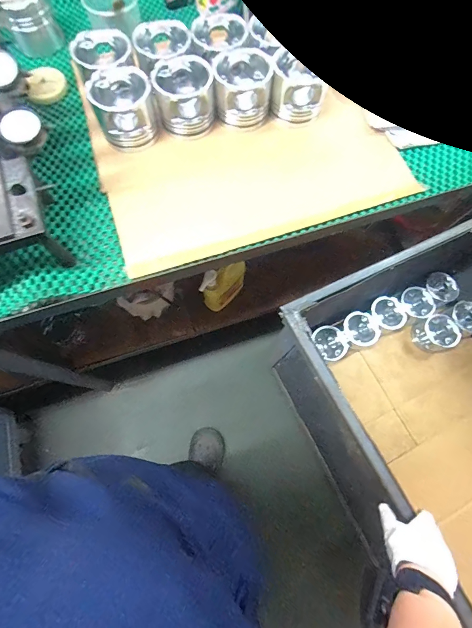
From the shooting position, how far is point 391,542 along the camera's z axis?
0.470 m

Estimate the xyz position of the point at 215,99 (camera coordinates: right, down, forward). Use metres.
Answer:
(-0.042, -0.433, 0.618)

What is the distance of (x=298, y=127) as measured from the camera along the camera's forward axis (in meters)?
0.698

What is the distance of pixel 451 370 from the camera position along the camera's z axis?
117.3cm

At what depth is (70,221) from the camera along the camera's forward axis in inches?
23.25

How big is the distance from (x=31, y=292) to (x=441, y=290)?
51.86 inches

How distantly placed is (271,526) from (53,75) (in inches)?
56.20

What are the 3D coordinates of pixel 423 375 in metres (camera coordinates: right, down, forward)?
(0.693, 0.226, 1.174)

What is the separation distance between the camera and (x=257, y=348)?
1323mm

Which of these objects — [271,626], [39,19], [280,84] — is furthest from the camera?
[271,626]

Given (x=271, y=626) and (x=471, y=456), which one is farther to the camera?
(x=471, y=456)

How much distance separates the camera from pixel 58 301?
1.750ft

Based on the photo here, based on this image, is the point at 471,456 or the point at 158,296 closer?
the point at 158,296

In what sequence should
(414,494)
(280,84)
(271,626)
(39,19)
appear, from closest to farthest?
(280,84) < (39,19) < (271,626) < (414,494)

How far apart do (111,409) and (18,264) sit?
0.861 metres

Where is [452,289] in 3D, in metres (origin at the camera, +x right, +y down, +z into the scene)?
(0.818, -0.094, 1.184)

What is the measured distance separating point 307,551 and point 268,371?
1.931 ft

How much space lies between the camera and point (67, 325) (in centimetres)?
90.1

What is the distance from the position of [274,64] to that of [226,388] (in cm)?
107.7

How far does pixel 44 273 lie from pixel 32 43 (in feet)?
2.006

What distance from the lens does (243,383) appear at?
1.301m

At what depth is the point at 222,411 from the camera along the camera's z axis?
4.215ft

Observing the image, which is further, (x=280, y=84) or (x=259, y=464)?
(x=259, y=464)
